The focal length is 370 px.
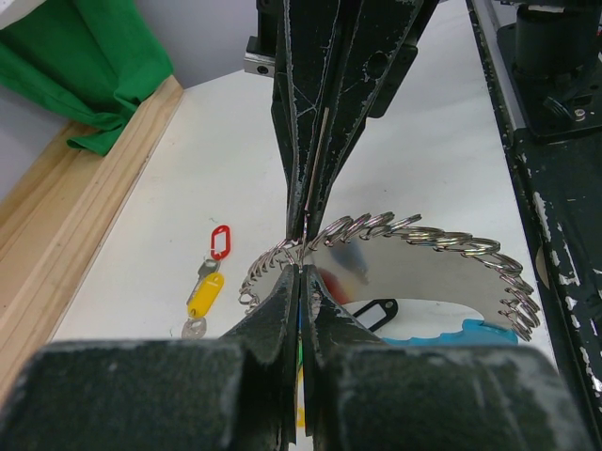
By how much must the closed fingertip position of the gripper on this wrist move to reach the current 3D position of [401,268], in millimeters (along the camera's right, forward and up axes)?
(42, 4, 1)

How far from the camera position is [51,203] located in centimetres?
62.6

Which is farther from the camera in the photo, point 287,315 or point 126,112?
point 126,112

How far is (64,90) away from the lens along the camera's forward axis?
626 mm

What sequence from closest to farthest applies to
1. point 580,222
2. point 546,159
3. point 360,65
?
point 360,65, point 580,222, point 546,159

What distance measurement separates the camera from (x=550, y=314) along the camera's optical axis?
23.2cm

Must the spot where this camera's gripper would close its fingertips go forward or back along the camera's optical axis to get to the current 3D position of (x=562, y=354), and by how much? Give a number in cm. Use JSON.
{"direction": "forward", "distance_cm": 6.7}

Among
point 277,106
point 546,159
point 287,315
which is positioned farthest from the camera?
point 546,159

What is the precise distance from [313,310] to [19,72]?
28.00 inches

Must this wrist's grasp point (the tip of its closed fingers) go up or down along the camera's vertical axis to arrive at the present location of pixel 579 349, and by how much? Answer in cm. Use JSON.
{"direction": "down", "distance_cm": 5.4}

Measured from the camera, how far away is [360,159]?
1.292 ft

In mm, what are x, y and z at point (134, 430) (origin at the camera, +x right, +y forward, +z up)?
(-14, 29, -16)

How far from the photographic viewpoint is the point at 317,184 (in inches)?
6.07

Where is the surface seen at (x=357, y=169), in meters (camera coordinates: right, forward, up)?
(0.053, 0.384, 0.058)

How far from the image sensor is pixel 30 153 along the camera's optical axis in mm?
659

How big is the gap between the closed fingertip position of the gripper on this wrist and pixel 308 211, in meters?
0.027

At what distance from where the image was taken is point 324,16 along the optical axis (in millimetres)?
125

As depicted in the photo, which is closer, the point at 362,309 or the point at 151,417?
the point at 151,417

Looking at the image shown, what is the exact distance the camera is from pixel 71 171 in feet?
2.218

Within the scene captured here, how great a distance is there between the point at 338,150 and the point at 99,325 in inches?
14.43

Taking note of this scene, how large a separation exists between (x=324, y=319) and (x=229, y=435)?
0.060 meters

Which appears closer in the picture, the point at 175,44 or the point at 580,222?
the point at 580,222

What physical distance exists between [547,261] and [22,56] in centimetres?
75.5

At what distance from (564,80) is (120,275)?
1.647 feet

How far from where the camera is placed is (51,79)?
24.06 inches

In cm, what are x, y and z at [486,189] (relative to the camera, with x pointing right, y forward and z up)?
(15.2, 30.8, 3.0)

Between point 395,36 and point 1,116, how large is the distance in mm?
754
